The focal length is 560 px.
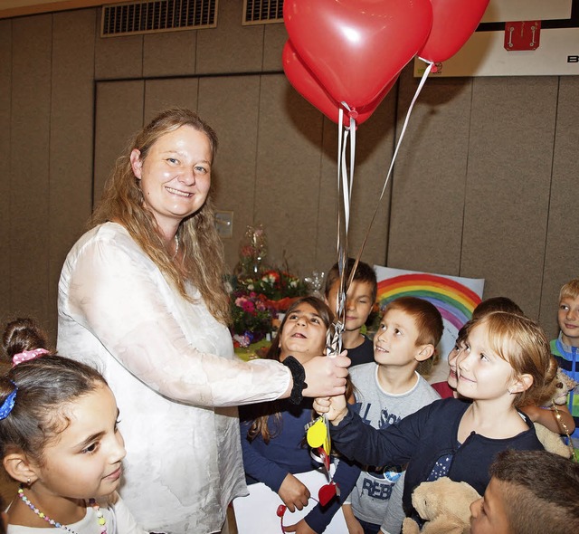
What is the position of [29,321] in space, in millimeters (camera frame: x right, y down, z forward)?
(-632, 133, 1363)

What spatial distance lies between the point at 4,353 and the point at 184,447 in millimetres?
483

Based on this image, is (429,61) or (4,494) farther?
(4,494)

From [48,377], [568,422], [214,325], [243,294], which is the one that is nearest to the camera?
[48,377]

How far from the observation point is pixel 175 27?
463 centimetres

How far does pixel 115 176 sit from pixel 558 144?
3.00 metres

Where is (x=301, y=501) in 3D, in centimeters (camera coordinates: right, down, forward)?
(4, 73, 173)

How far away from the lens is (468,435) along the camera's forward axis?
1.40 meters

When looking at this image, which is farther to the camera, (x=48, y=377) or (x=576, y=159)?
(x=576, y=159)

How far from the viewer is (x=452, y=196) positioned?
384 cm

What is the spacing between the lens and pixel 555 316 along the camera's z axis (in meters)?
3.60

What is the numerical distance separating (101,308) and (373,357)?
4.71 ft

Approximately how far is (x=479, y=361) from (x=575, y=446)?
105 centimetres

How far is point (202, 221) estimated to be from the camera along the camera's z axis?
70.6 inches

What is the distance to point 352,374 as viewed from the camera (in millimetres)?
2012

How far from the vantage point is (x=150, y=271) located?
1.35m

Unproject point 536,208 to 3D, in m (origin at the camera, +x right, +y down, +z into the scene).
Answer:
(1.60, -0.38, 3.63)

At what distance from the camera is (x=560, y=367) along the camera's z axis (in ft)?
7.93

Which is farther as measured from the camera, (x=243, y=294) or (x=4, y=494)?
(x=243, y=294)

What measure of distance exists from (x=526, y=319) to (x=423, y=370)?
1.10m

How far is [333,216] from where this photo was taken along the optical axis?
4223mm

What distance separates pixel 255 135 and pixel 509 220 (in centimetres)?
202

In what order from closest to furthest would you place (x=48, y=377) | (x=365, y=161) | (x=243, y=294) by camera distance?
(x=48, y=377)
(x=243, y=294)
(x=365, y=161)
